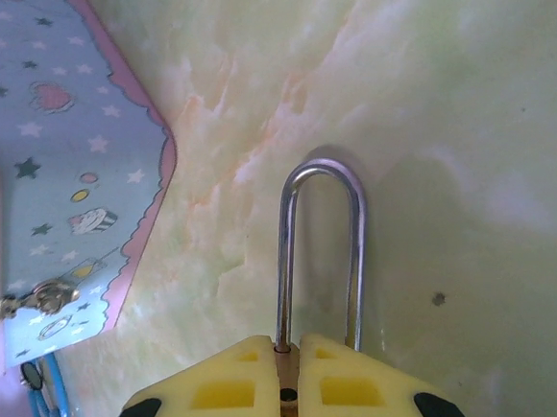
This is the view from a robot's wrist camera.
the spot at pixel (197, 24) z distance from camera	12.4 centimetres
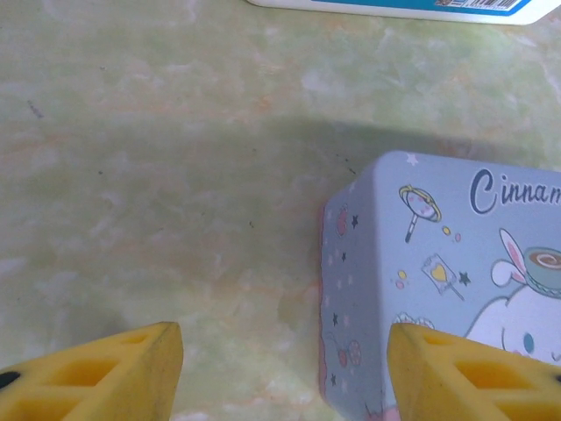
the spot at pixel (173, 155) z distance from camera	20.6 centimetres
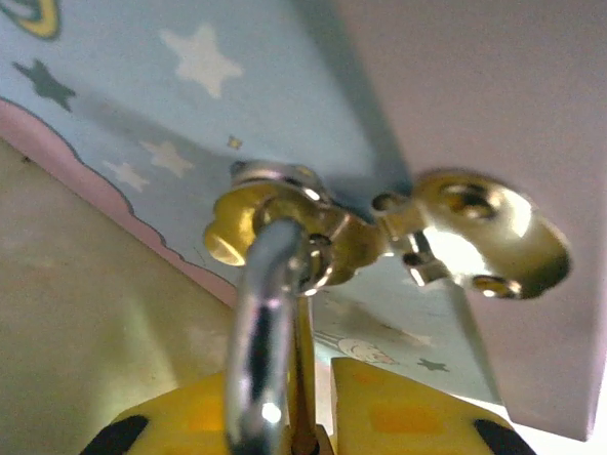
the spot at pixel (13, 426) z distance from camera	6.3 centimetres
